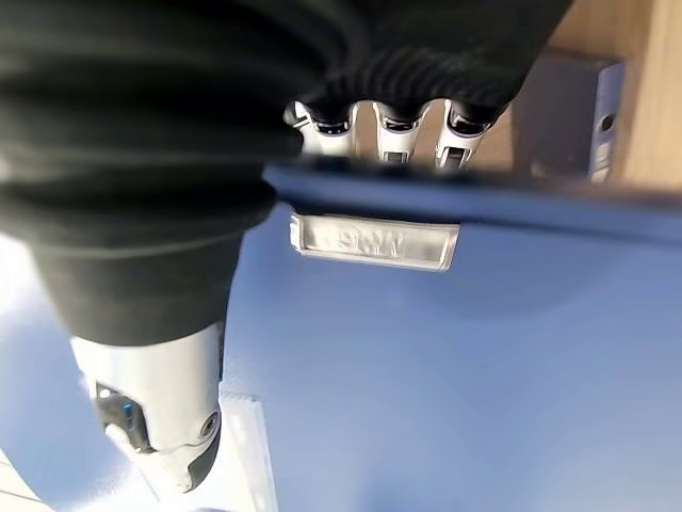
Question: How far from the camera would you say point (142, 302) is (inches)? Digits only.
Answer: 2.7

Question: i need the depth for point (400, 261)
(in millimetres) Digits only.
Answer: 100

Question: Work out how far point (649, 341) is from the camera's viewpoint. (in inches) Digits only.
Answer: 4.2

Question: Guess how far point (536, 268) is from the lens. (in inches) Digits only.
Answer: 3.9

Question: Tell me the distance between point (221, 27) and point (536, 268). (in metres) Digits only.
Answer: 0.101

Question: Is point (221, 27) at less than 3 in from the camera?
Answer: yes

